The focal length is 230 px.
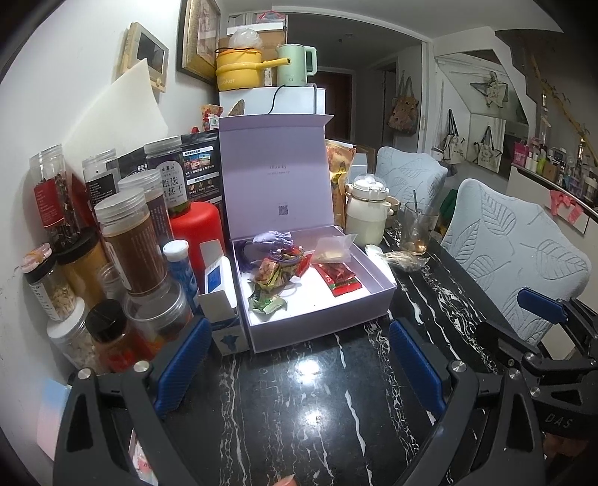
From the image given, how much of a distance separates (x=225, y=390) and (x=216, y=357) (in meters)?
0.053

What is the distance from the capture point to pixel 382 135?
2.797 metres

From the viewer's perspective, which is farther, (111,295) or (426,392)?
(111,295)

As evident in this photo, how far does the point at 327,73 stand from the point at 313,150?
378.7cm

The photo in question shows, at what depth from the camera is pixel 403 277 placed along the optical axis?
437 millimetres

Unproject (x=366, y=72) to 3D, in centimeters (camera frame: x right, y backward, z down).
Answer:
(108.1, -265.8, -283.4)

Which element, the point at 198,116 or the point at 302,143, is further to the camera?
the point at 198,116

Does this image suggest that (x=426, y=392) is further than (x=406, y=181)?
No

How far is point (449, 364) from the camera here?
6.6cm

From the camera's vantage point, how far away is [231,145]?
1.319 ft

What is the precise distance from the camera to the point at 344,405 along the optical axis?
228mm

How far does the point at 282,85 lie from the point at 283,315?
1036mm

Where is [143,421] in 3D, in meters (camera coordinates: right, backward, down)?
(-0.045, -0.041, 0.049)

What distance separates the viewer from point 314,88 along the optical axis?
0.896m

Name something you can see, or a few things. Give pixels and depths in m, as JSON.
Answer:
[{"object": "lilac box", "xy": [325, 329], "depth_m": 0.313}]

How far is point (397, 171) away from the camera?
85.0 cm

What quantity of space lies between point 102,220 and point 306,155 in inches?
15.62

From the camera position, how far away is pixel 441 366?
0.067 meters
